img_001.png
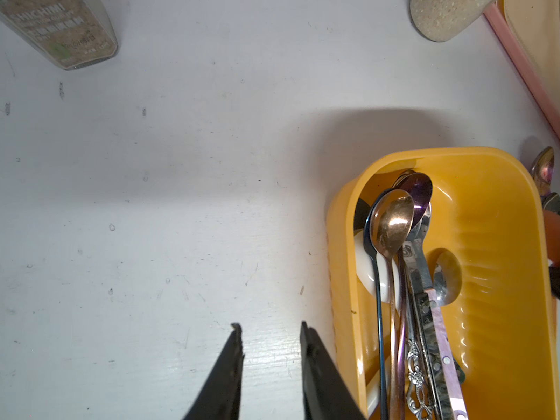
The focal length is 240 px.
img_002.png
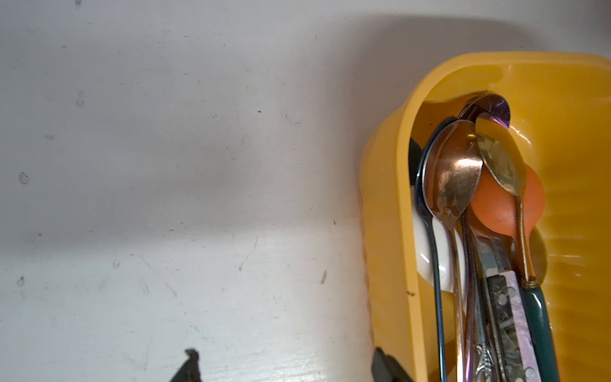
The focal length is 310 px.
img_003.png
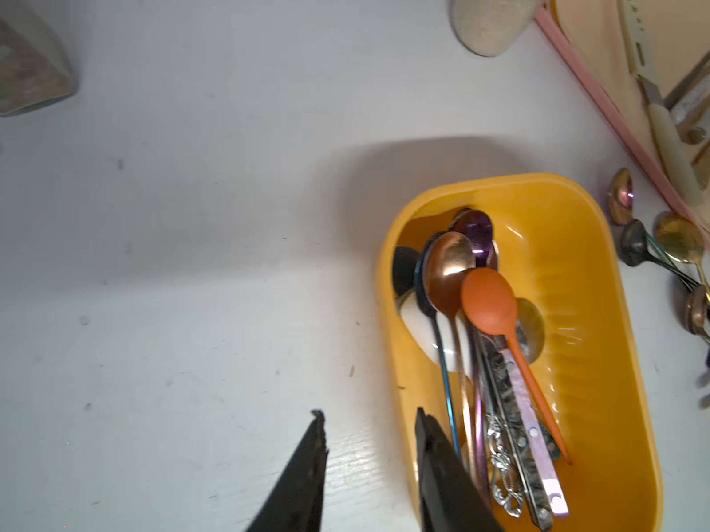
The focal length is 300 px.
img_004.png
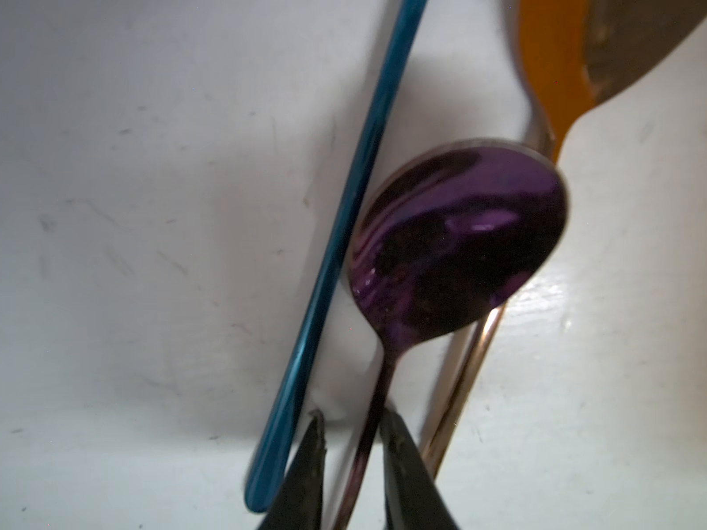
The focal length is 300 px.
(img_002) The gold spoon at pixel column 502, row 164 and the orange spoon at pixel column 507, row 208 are 25 mm apart.
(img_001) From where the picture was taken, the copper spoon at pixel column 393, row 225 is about 198 mm away.
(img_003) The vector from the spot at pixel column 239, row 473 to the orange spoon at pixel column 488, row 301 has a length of 196 mm.
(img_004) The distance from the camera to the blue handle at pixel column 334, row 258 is 75 mm.
